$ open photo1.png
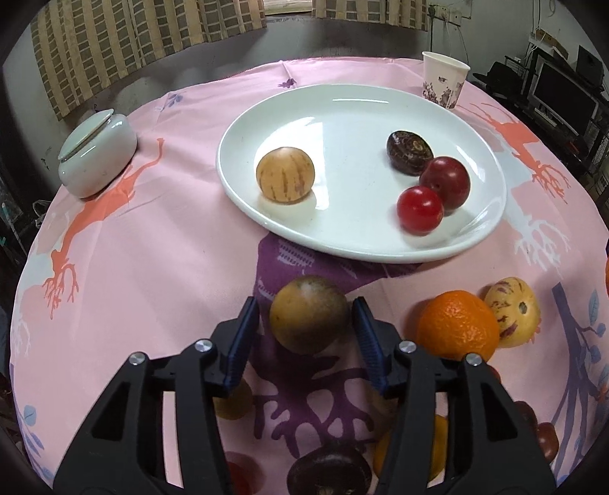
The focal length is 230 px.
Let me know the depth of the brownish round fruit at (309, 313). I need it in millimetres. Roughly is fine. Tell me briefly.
About 102 millimeters.
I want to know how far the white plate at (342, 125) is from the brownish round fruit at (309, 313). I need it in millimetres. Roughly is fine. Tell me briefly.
Around 207 millimeters, point to point.
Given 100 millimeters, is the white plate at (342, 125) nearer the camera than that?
No
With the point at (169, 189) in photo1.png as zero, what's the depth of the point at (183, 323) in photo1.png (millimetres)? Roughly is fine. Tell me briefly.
Roughly -67 millimeters.
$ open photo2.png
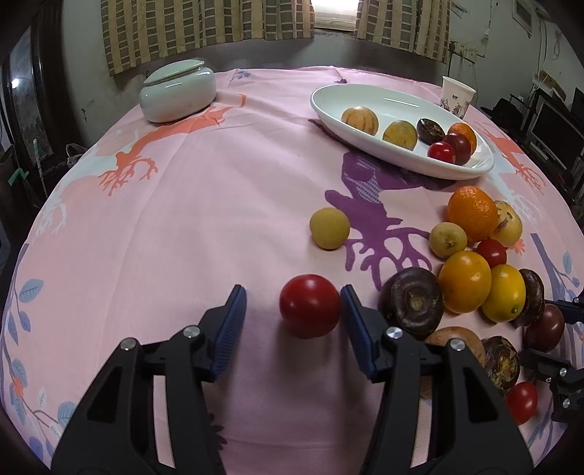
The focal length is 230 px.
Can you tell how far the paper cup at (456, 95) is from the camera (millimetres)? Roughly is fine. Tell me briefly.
It's roughly 269 millimeters from the lens.
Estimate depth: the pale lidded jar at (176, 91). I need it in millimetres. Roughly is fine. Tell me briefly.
255 millimeters or so.
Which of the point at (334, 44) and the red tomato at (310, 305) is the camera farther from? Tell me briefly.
The point at (334, 44) sits farther back.
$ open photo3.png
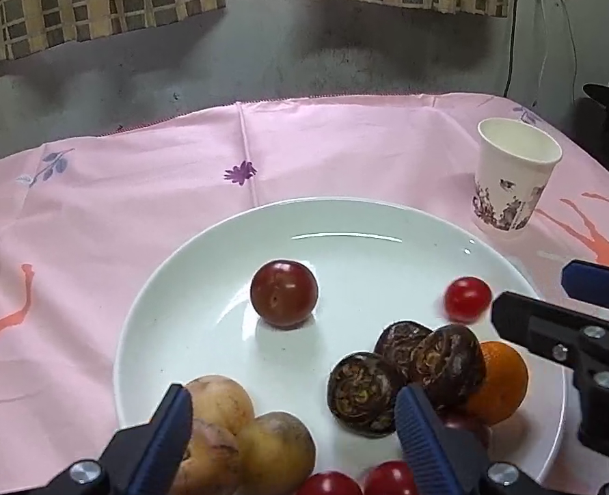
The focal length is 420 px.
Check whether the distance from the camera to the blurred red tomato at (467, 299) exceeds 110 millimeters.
Yes
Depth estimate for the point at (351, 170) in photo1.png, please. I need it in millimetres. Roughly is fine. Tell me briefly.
Approximately 189 millimeters.
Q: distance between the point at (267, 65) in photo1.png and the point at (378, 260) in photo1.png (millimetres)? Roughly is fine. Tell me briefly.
Estimated: 471 millimeters.
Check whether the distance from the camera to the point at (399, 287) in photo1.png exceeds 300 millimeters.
No
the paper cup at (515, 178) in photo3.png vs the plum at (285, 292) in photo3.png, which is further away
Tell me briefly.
Probably the paper cup.
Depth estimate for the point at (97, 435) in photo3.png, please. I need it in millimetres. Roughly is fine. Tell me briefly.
Close to 198 millimeters.
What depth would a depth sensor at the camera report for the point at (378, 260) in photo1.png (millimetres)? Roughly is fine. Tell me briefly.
Its depth is about 109 millimeters.
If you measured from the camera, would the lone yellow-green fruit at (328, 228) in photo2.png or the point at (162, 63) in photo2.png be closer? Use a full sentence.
It looks like the lone yellow-green fruit at (328, 228) in photo2.png is nearer.
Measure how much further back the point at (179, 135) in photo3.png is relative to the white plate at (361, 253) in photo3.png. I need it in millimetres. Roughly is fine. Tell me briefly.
151 millimeters.
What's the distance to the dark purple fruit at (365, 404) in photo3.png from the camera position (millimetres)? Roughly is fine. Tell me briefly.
About 190 millimeters.
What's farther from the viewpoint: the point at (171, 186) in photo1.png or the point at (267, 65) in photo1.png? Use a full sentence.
The point at (267, 65) in photo1.png is the more distant one.
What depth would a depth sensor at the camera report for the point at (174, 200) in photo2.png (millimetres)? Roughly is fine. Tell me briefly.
171 millimeters.
